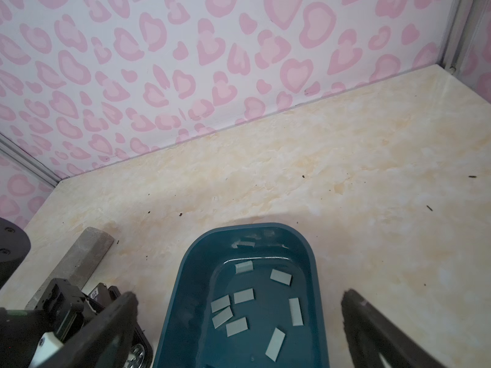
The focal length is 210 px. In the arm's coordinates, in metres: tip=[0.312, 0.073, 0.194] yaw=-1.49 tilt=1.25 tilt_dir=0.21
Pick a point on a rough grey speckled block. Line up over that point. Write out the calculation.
Rough grey speckled block: at (85, 254)
Where the gripper would land: (299, 351)
Offset right in the picture ≈ -0.363 m
Offset up in the picture ≈ 0.151 m
Picture right, in the arm's axes = (cos(yaw), sin(yaw)) = (cos(-1.49), sin(-1.49)) = (0.081, -0.997)
Picture up, in the arm's axes = (-sin(yaw), cos(yaw)) = (0.997, 0.081)
Move = offset right * picture right + offset up * picture up = -0.363 * (0.081, -0.997) + 0.151 * (0.997, 0.081) = (0.121, 0.374) m
Goal = tip + move = (0.312, 0.073) + (0.121, 0.374) = (0.433, 0.447) m
Distance to move = sqrt(0.121^2 + 0.374^2) = 0.393 m
Lined up to begin with (within 0.02 m)? 0.393 >= 0.02, so no
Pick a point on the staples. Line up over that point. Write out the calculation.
Staples: at (243, 296)
Where the gripper would land: (299, 351)
Offset right in the picture ≈ -0.061 m
Offset up in the picture ≈ 0.056 m
Picture right, in the arm's axes = (cos(yaw), sin(yaw)) = (cos(-1.49), sin(-1.49)) = (0.081, -0.997)
Picture up, in the arm's axes = (-sin(yaw), cos(yaw)) = (0.997, 0.081)
Move = offset right * picture right + offset up * picture up = -0.061 * (0.081, -0.997) + 0.056 * (0.997, 0.081) = (0.051, 0.065) m
Goal = tip + move = (0.312, 0.073) + (0.051, 0.065) = (0.363, 0.138) m
Distance to move = sqrt(0.051^2 + 0.065^2) = 0.083 m
Lined up to begin with (within 0.02 m)? 0.083 >= 0.02, so no
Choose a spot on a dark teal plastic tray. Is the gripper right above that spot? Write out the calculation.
Dark teal plastic tray: at (248, 228)
Where the gripper would land: (299, 351)
Offset right in the picture ≈ -0.030 m
Offset up in the picture ≈ 0.112 m
Picture right, in the arm's axes = (cos(yaw), sin(yaw)) = (cos(-1.49), sin(-1.49)) = (0.081, -0.997)
Picture up, in the arm's axes = (-sin(yaw), cos(yaw)) = (0.997, 0.081)
Move = offset right * picture right + offset up * picture up = -0.030 * (0.081, -0.997) + 0.112 * (0.997, 0.081) = (0.109, 0.039) m
Goal = tip + move = (0.312, 0.073) + (0.109, 0.039) = (0.421, 0.112) m
Distance to move = sqrt(0.109^2 + 0.039^2) = 0.116 m
Lined up (within 0.02 m)? 0.116 >= 0.02, so no
